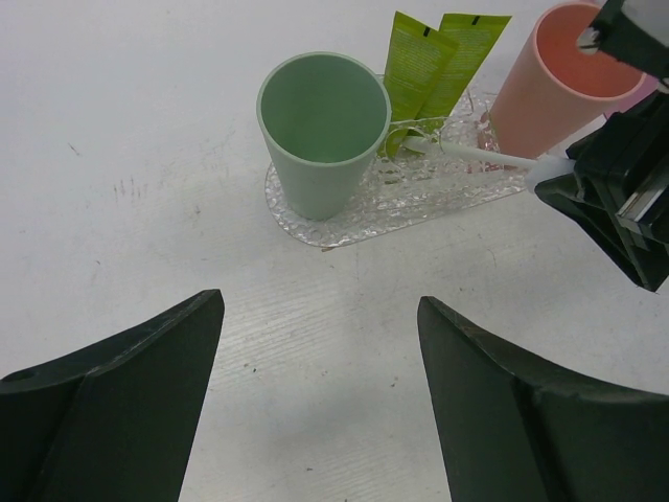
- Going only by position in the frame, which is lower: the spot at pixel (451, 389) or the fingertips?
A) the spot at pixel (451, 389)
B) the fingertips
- A)
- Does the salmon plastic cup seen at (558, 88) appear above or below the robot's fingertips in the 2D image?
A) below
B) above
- B)
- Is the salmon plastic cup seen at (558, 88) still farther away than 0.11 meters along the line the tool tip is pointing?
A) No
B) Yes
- B)
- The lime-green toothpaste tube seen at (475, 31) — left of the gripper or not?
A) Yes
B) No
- B)
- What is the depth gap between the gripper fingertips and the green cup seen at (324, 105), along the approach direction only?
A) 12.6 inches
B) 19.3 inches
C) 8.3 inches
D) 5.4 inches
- C)
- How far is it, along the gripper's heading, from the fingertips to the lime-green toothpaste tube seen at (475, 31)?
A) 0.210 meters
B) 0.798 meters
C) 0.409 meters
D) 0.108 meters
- A)
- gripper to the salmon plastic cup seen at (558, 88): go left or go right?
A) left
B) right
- B)
